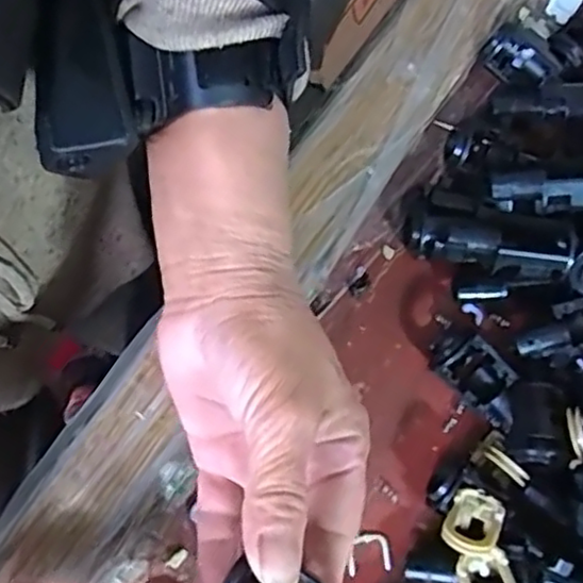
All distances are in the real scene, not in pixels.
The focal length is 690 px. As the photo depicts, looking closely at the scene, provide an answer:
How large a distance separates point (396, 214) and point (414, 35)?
85mm

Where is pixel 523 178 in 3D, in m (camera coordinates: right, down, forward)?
(0.099, -0.049, 0.288)

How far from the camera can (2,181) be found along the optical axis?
0.291 metres

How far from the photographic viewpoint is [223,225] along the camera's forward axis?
0.239 metres

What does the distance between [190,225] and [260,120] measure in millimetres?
45

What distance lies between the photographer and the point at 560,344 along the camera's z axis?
30.1cm

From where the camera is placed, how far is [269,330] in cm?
22.8

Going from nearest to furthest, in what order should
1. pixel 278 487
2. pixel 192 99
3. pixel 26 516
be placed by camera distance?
pixel 278 487 → pixel 192 99 → pixel 26 516

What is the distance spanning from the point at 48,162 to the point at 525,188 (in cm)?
19.0

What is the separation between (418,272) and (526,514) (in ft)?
0.378

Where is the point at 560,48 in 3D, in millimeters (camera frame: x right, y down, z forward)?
(127, -115, 316)

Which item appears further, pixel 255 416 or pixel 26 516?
pixel 26 516

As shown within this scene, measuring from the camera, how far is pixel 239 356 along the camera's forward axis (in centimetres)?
22.5

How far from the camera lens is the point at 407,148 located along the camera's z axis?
319 millimetres

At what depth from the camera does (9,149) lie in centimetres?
29.1

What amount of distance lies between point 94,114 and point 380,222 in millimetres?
147

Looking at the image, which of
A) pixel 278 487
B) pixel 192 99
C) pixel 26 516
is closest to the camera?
pixel 278 487

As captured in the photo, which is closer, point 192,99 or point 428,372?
point 192,99

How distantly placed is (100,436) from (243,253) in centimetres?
11.1

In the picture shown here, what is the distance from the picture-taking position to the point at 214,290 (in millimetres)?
237

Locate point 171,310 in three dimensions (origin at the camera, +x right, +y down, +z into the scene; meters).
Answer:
(-0.043, 0.006, 0.251)

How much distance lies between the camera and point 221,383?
23.1 centimetres
